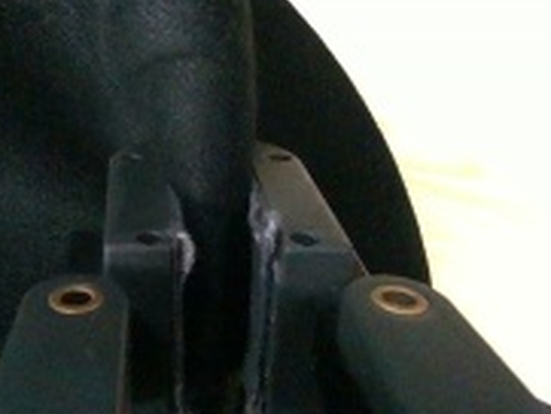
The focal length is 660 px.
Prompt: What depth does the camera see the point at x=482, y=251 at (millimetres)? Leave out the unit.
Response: 366

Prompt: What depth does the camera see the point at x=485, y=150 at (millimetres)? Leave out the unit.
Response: 369

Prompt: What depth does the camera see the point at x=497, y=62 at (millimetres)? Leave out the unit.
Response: 370

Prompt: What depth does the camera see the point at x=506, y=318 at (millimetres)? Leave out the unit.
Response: 363

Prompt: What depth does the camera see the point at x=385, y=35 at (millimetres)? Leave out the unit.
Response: 380

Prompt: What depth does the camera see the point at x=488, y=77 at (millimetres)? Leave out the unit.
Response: 370

